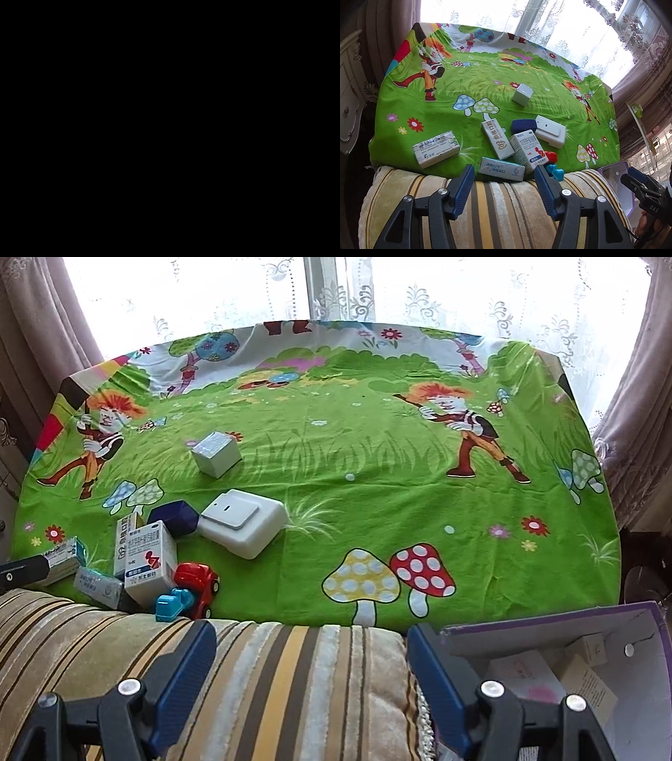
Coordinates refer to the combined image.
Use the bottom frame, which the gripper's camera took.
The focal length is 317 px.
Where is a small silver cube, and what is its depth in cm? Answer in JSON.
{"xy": [215, 454], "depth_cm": 34.0}
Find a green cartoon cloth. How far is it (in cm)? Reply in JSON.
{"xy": [359, 466], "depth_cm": 35.1}
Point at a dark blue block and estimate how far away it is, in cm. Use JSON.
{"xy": [174, 518], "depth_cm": 28.5}
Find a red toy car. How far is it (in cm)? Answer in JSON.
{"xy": [200, 582], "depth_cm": 25.1}
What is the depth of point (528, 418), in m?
0.360
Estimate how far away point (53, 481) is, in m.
0.367
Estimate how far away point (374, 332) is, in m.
0.562
